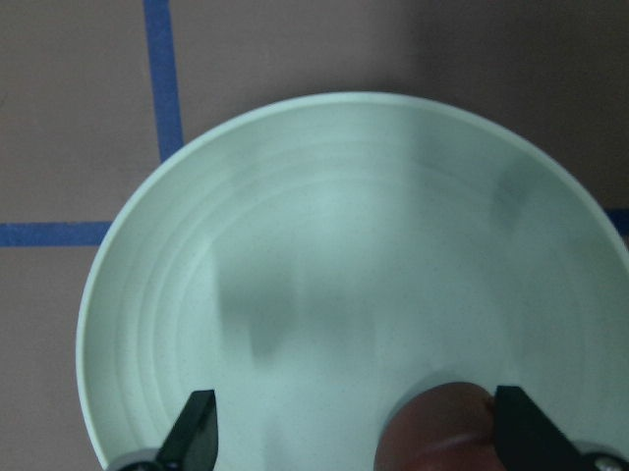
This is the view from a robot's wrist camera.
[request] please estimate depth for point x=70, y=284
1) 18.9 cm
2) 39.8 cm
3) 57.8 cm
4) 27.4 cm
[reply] 1)
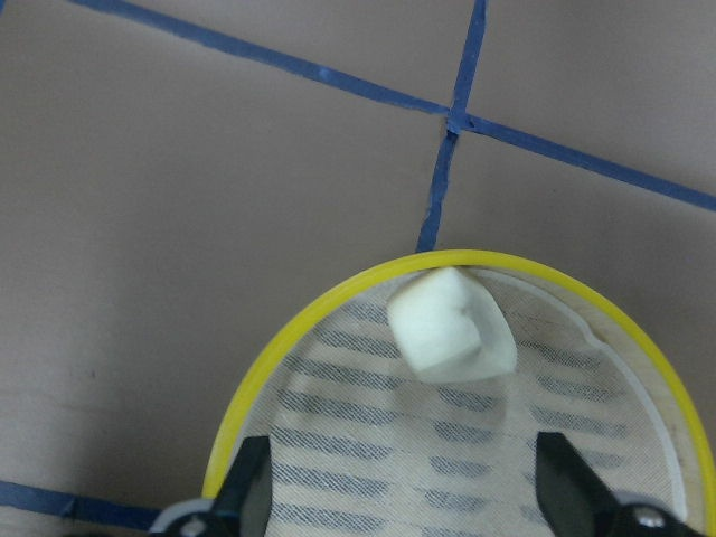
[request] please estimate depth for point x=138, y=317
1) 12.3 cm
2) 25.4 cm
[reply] 2)
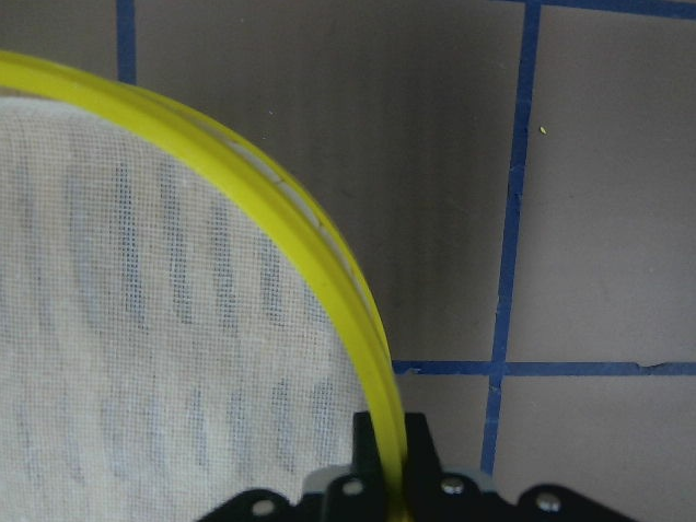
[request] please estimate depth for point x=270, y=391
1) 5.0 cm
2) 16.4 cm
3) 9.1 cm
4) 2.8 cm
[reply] 2)
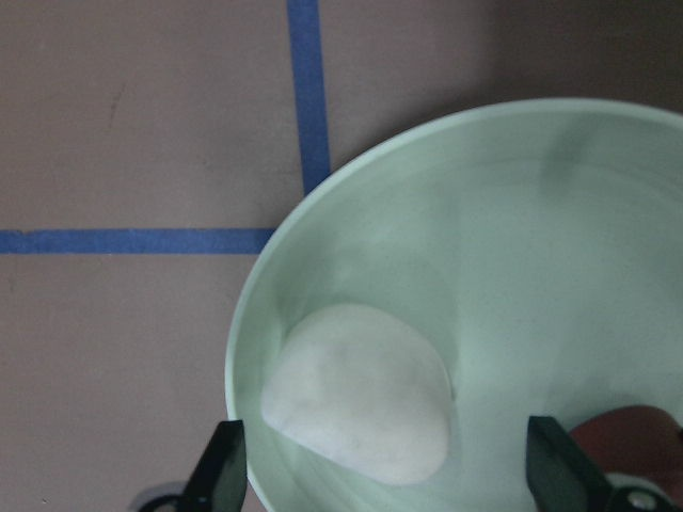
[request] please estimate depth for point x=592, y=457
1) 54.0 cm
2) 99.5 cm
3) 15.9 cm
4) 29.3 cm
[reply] 3)
